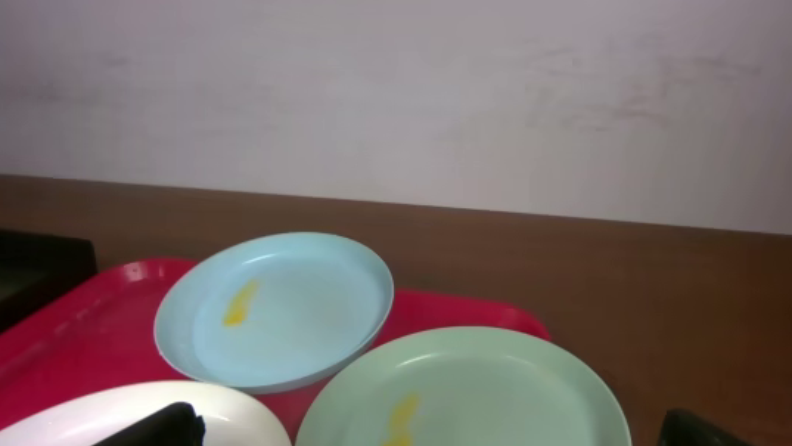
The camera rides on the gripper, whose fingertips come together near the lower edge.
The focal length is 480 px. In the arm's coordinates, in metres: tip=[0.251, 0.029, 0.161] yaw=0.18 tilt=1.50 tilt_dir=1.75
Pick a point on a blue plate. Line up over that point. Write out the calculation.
Blue plate: at (272, 315)
Going straight down, the gripper lands: below the image
Gap right in the image ≈ -0.130 m
Gap up in the image ≈ 0.261 m
Image right, in the arm's axes = (cos(yaw), sin(yaw)) = (cos(0.18), sin(0.18)) = (0.984, 0.179)
Image up, in the arm's axes = (-sin(yaw), cos(yaw)) = (-0.179, 0.984)
Move = gap right × image right + gap up × image up = -0.130 × (0.984, 0.179) + 0.261 × (-0.179, 0.984) = (-0.175, 0.234) m
Target = tip + move = (0.251, 0.029) + (-0.175, 0.234) = (0.076, 0.263) m
Distance to move = √((-0.175)² + 0.234²) = 0.292 m
Lined up before moving (within 0.02 m)? 0.292 ≥ 0.02, so no
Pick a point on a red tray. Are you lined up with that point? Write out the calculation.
Red tray: at (78, 350)
Going straight down, the gripper lands: below the image
Gap right in the image ≈ -0.275 m
Gap up in the image ≈ 0.225 m
Image right, in the arm's axes = (cos(yaw), sin(yaw)) = (cos(0.18), sin(0.18)) = (0.984, 0.179)
Image up, in the arm's axes = (-sin(yaw), cos(yaw)) = (-0.179, 0.984)
Move = gap right × image right + gap up × image up = -0.275 × (0.984, 0.179) + 0.225 × (-0.179, 0.984) = (-0.311, 0.172) m
Target = tip + move = (0.251, 0.029) + (-0.311, 0.172) = (-0.060, 0.201) m
Distance to move = √((-0.311)² + 0.172²) = 0.355 m
Lined up (within 0.02 m)? 0.355 ≥ 0.02, so no
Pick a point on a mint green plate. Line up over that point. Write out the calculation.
Mint green plate: at (465, 427)
Going straight down, the gripper lands: below the image
Gap right in the image ≈ 0.024 m
Gap up in the image ≈ 0.144 m
Image right, in the arm's axes = (cos(yaw), sin(yaw)) = (cos(0.18), sin(0.18)) = (0.984, 0.179)
Image up, in the arm's axes = (-sin(yaw), cos(yaw)) = (-0.179, 0.984)
Move = gap right × image right + gap up × image up = 0.024 × (0.984, 0.179) + 0.144 × (-0.179, 0.984) = (-0.002, 0.146) m
Target = tip + move = (0.251, 0.029) + (-0.002, 0.146) = (0.249, 0.175) m
Distance to move = √((-0.002)² + 0.146²) = 0.146 m
Lined up before moving (within 0.02 m)? 0.146 ≥ 0.02, so no
